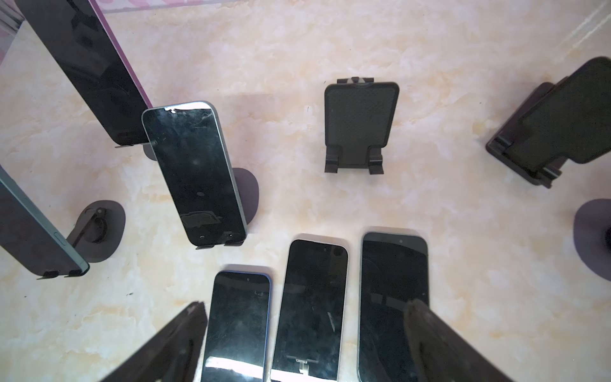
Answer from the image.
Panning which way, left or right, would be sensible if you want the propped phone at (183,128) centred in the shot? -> left
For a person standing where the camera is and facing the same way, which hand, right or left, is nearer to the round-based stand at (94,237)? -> left
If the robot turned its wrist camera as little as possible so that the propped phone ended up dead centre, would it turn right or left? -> left
